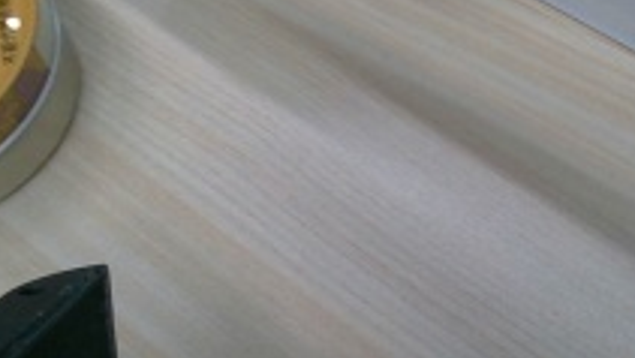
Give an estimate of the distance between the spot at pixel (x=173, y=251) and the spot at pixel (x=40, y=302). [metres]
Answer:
Roughly 0.069 m
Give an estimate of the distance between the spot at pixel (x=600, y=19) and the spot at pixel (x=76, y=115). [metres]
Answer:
Roughly 0.130 m
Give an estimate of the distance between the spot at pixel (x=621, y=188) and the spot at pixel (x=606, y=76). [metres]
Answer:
Roughly 0.029 m
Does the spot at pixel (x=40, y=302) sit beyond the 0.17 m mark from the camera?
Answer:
No
